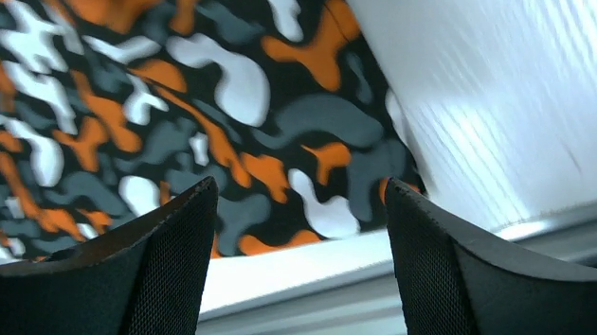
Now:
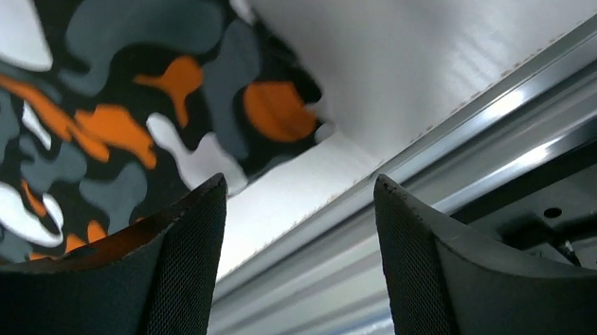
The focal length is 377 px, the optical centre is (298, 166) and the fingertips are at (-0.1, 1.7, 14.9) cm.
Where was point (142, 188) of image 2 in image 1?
[263, 214]
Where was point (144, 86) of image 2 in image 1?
[306, 153]
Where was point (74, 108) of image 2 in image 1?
[244, 149]
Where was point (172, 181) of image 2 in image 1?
[296, 216]
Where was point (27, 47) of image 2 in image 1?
[243, 110]
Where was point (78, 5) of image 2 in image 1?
[295, 99]
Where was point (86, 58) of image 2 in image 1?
[283, 129]
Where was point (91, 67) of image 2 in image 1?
[283, 134]
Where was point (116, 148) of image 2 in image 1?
[257, 180]
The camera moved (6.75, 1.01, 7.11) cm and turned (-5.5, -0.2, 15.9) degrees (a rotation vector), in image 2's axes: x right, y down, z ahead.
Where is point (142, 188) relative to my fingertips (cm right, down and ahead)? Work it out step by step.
In image 1: (263, 214)
Lens distortion: small
With the camera's turn undone = (263, 214) rotated by (5.5, 0.2, -15.9) degrees = (274, 185)
Shift in x = 274 - 142 = 132 px
Pixels from centre = 274 - 298 = -24 px
Depth = (focal length · move right - pixels from centre · move ahead) / shift = (377 · 6.75 - (-24) · 7.11) / 132 = (2544.75 - (-170.64)) / 132 = 2715.39 / 132 = 20.6 cm
Right of the camera = (x - centre x) · depth / focal length = (142 - 298) · 20.6 / 377 = -8.5 cm
Down from the camera = (y - centre y) · depth / focal length = (188 - 166) · 20.6 / 377 = 1.2 cm
Offset = (right, down, depth) - fingertips = (-8.5, 1.2, 20.6) - (-0.1, 1.7, 14.9) = (-8.4, -0.5, 5.7) cm
If I closed now, would that point be between the fingertips? no
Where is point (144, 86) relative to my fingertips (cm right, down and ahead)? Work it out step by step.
In image 1: (306, 153)
Lens distortion: small
With the camera's turn undone = (306, 153) rotated by (5.5, 0.2, -15.9) degrees = (298, 115)
Shift in x = 298 - 144 = 154 px
Pixels from centre = 298 - 298 = 0 px
Depth = (focal length · move right - pixels from centre · move ahead) / shift = (377 · 6.75 - 0 · 7.11) / 154 = (2544.75 - 0) / 154 = 2544.75 / 154 = 16.5 cm
Right of the camera = (x - centre x) · depth / focal length = (144 - 298) · 16.5 / 377 = -6.7 cm
Down from the camera = (y - centre y) · depth / focal length = (86 - 166) · 16.5 / 377 = -3.5 cm
Offset = (right, down, depth) - fingertips = (-6.7, -3.5, 16.5) - (-0.1, 1.7, 14.9) = (-6.6, -5.2, 1.6) cm
If I closed now, would that point be between the fingertips? no
